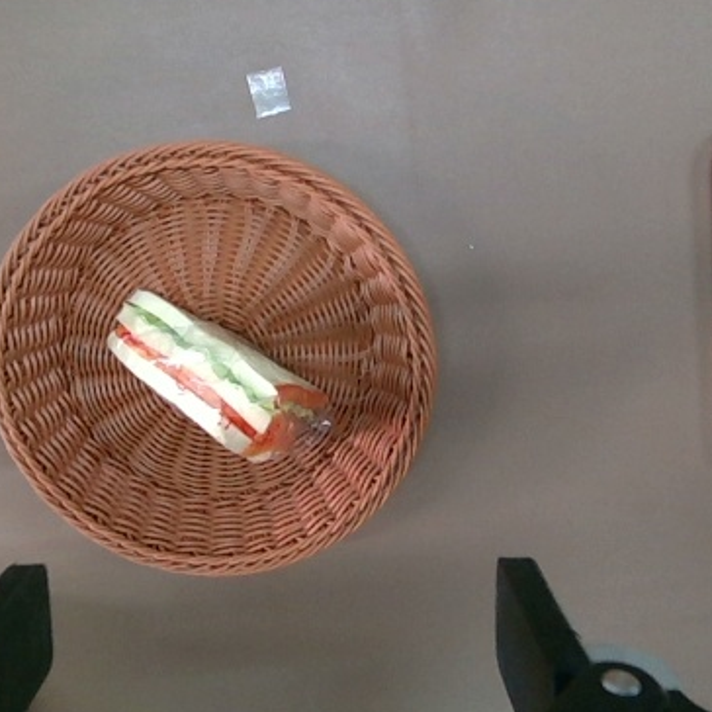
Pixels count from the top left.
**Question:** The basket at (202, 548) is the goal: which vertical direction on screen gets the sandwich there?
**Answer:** down

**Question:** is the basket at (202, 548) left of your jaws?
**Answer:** yes

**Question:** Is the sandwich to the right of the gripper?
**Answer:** no

